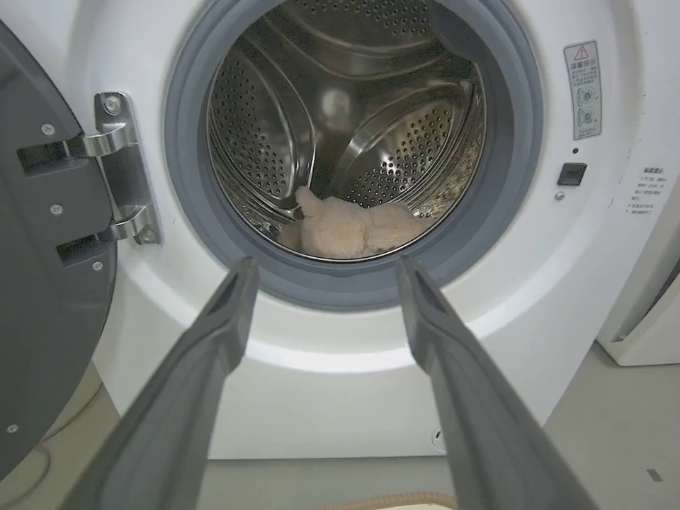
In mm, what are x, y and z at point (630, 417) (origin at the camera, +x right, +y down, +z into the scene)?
(552, 310, 654)

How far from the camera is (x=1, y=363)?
25.5cm

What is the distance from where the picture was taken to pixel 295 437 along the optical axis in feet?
1.67

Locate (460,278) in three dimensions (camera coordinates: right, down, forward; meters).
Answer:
(0.134, 0.027, 0.395)

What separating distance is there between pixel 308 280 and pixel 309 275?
10 mm

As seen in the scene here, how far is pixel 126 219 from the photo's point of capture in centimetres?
30.3

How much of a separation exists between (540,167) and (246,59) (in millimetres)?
517

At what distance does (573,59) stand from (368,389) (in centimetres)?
40.9

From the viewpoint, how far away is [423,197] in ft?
2.34

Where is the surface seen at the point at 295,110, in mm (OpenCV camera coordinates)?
(-86, -272, 647)

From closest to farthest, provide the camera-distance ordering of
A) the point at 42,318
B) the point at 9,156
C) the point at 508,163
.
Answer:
the point at 9,156
the point at 42,318
the point at 508,163

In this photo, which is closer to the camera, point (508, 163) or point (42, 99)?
point (42, 99)

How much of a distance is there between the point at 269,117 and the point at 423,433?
0.60 metres

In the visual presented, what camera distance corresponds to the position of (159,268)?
14.39 inches

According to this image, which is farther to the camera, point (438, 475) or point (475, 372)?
point (438, 475)

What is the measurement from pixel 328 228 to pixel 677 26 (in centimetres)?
41.3

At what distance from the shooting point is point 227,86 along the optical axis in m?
0.63

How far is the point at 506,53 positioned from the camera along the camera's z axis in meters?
0.27

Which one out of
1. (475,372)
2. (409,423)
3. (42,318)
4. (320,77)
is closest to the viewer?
(475,372)

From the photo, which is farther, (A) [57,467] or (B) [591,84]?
(A) [57,467]

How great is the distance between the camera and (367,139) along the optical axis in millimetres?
687

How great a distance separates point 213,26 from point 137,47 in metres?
0.06

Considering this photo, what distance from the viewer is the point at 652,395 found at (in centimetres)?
69.5
